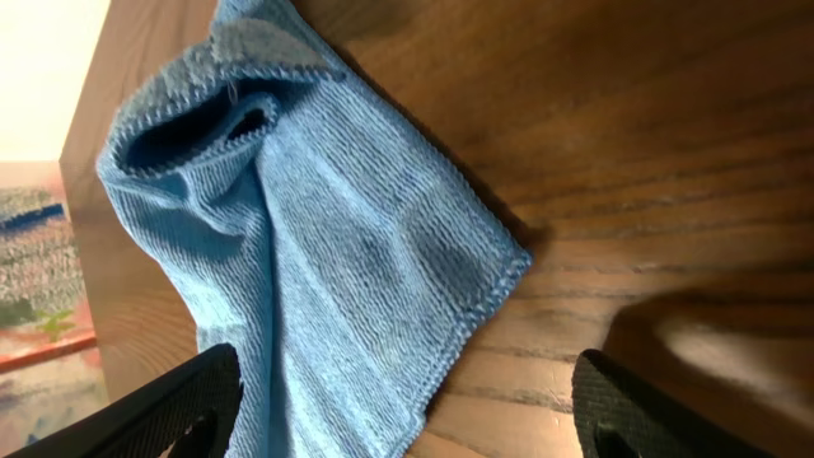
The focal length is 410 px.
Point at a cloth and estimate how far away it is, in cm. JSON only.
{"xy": [323, 237], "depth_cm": 16.6}
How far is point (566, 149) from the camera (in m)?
0.10
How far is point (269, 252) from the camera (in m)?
0.20
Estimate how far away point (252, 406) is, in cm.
20.4
